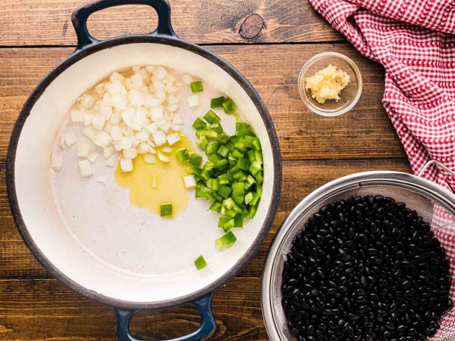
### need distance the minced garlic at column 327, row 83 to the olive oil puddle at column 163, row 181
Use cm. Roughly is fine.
Around 20 cm.

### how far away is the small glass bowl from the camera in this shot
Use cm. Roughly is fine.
Around 66 cm.

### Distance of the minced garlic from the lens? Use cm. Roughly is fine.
Around 66 cm.

